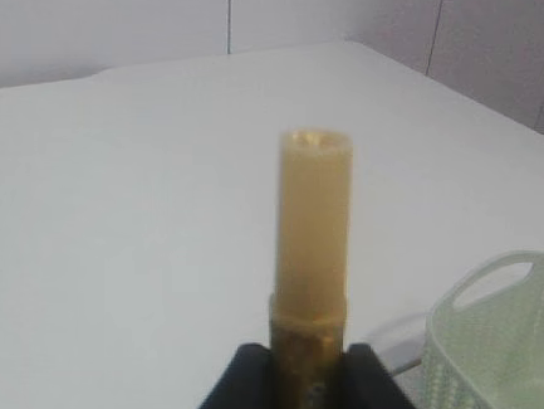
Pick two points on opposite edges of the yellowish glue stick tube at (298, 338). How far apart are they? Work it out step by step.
Physical span ~ 1.3 cm
Edges: (270, 337), (343, 340)
Span in the image = sqrt((343 - 270)**2 + (340 - 337)**2) = 73 px
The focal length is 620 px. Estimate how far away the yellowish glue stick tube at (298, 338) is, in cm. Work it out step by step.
Depth = focal length * physical span / span in the image = 620 * 1.3 / 73 = 11.0 cm
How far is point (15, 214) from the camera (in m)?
0.53
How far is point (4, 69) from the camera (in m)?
0.74
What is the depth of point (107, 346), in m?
0.41
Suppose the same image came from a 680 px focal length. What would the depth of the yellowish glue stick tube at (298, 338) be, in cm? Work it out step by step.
Depth = focal length * physical span / span in the image = 680 * 1.3 / 73 = 12.1 cm
